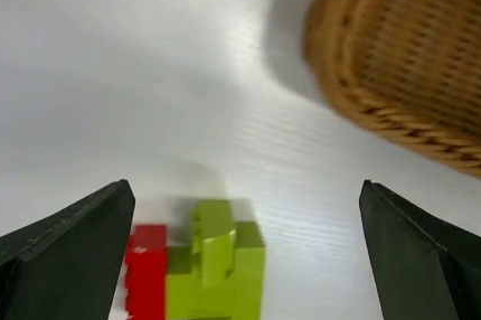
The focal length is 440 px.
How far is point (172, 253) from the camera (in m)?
0.264
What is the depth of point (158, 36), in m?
0.238
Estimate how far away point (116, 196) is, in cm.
13.6
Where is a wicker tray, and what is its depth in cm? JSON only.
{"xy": [451, 18], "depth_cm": 26.1}
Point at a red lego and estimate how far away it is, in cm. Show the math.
Position in the image: (144, 281)
Edge pixels: (125, 284), (164, 284)
Span in the image = 164 - 125 = 39 px
Real span ~ 2.2 cm
Distance = focal length * real span / span in the image = 440 * 2.2 / 39 = 24.8 cm
